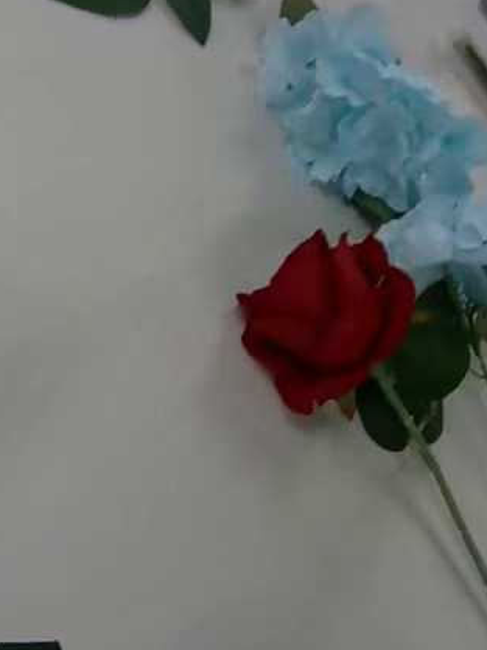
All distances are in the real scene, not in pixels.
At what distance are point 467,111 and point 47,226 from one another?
440 mm

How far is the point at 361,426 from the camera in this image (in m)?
0.344

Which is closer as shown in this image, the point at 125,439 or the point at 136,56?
the point at 125,439

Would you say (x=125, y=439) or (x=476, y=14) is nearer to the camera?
(x=125, y=439)

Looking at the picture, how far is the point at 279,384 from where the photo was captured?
1.019 feet

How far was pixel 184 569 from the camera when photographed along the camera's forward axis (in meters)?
0.259

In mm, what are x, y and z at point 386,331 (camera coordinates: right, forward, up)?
(67, 283, -3)

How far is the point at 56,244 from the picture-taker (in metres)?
0.295

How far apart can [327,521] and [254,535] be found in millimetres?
45

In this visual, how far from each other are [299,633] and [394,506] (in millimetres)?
93

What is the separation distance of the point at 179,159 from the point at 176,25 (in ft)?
0.352

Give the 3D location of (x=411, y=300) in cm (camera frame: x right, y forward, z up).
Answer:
(7.8, 28.1, 1.1)

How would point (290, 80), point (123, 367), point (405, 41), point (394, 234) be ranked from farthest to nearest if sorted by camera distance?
point (405, 41) > point (290, 80) > point (394, 234) > point (123, 367)

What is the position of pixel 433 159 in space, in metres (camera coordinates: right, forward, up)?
(0.119, 0.380, 0.104)

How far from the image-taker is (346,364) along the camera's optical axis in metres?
0.289

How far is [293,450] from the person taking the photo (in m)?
0.313

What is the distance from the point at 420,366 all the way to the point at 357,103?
0.163 meters

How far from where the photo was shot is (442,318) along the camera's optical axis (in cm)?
34.3

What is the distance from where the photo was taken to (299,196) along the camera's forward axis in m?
0.398

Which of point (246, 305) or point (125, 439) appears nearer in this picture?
point (125, 439)

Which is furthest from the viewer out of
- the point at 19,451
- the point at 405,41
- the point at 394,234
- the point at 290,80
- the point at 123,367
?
the point at 405,41

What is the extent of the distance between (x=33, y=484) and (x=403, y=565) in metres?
0.196

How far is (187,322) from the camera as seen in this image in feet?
1.027
